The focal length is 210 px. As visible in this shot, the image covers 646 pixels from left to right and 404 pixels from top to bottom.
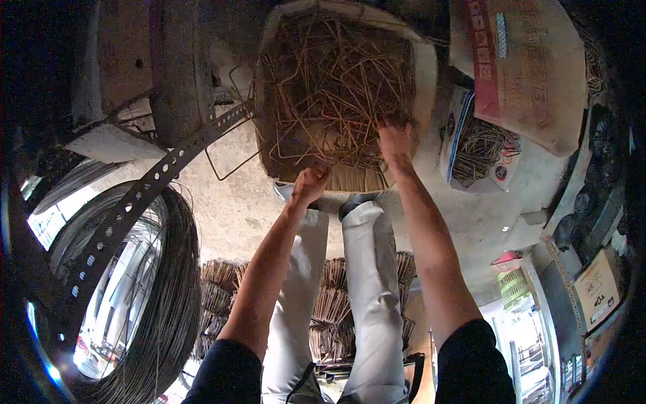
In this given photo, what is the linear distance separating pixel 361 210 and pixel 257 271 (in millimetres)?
447

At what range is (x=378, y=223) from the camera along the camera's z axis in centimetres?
58.5

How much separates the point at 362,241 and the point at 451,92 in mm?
557

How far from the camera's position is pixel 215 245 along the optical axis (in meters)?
1.017

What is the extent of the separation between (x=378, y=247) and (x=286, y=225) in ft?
0.880

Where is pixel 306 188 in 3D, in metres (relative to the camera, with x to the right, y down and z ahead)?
(-0.039, -0.026, 0.437)

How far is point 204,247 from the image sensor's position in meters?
1.042

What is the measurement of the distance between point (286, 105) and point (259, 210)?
0.504 m

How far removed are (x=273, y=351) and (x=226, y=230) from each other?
0.715m

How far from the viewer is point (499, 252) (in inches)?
39.43

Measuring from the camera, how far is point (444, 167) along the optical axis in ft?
1.954

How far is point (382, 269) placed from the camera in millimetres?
459

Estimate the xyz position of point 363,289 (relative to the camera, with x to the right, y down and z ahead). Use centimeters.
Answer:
(9.2, 21.0, 45.8)

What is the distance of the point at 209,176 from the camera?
73.3cm

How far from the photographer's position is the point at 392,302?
0.388 meters

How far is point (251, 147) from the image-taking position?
661 millimetres

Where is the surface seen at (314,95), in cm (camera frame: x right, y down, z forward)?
(-2.6, -26.7, 47.5)
